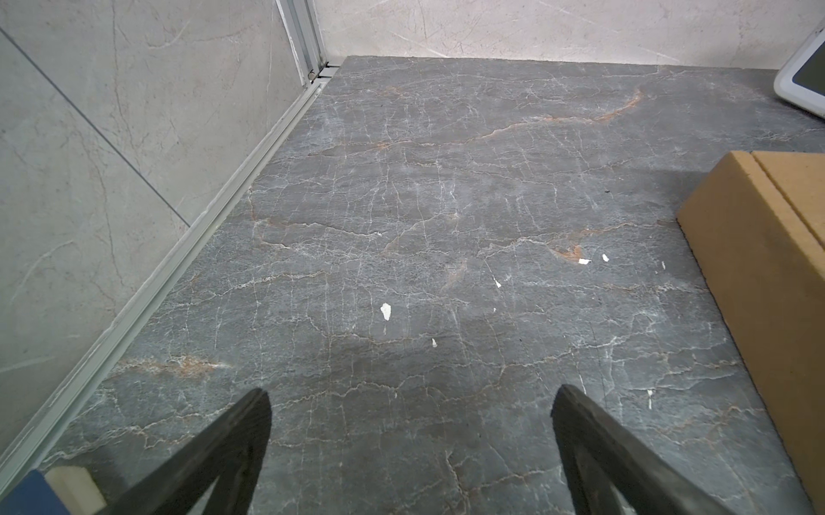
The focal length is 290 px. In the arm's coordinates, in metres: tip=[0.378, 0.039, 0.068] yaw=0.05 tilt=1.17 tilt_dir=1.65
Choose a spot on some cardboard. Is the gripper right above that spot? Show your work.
Cardboard: pixel (752, 217)
Spot straight below the gripper: (417, 440)
Gap right in the picture ≈ 0.178 m
Gap up in the picture ≈ 0.081 m
Picture right, in the arm's axes = (cos(yaw), sin(yaw)) = (cos(0.05), sin(0.05)) = (0.999, 0.050)
Picture up, in the arm's axes = (-sin(yaw), cos(yaw)) = (-0.050, 0.999)
Move = gap right × picture right + gap up × picture up = 0.178 × (0.999, 0.050) + 0.081 × (-0.050, 0.999) = (0.174, 0.090) m
Goal = tip + move = (0.378, 0.039) + (0.174, 0.090) = (0.552, 0.129) m
Length of the move = √(0.174² + 0.090²) = 0.196 m
Lined up (within 0.02 m)? 0.196 ≥ 0.02, so no
